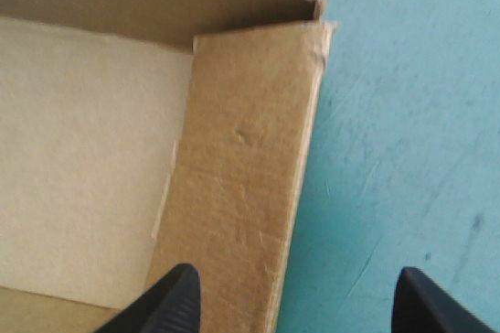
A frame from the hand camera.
Operator: Say whether the box near 155,145 is less than 100 millimeters from the pincer tips.
a. No
b. Yes
Robot: a
